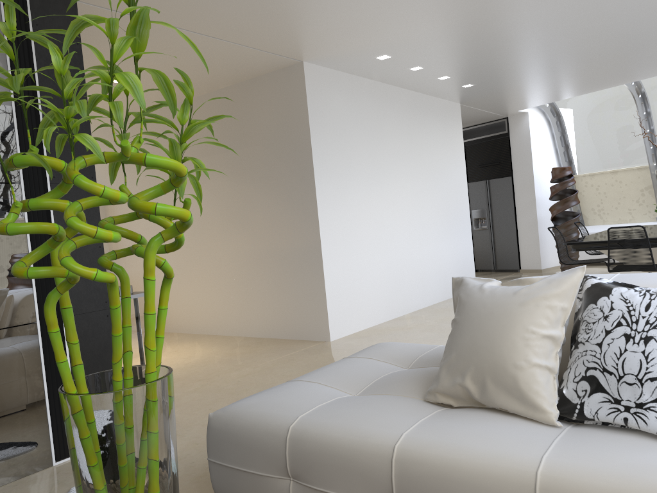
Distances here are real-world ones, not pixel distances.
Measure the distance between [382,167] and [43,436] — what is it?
4.81m

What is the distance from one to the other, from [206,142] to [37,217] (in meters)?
2.39

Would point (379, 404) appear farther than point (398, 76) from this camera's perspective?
No

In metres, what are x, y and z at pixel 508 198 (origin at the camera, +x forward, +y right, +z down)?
(10.69, 3.38, -0.91)

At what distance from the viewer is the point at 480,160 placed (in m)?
11.1

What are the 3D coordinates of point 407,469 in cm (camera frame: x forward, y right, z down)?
(180, 25, 71)

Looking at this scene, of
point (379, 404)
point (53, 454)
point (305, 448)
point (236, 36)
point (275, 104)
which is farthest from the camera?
point (275, 104)

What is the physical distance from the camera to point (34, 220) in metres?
3.20

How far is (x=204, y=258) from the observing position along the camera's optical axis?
7013 mm

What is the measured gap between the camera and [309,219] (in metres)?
5.95

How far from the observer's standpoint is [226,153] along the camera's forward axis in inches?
261

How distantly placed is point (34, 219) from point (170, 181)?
8.43 ft

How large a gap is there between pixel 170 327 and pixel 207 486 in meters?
5.03

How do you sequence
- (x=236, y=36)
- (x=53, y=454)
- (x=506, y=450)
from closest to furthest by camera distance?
(x=506, y=450)
(x=53, y=454)
(x=236, y=36)

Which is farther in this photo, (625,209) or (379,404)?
(625,209)

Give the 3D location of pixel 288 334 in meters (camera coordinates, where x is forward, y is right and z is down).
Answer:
(6.27, -0.44, 0.97)

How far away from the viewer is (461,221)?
341 inches

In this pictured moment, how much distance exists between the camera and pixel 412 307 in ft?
24.0

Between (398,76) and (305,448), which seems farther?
(398,76)

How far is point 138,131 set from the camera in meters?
7.60

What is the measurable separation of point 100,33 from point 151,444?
14.3 ft

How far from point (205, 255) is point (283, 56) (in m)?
2.63

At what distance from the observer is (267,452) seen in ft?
7.11
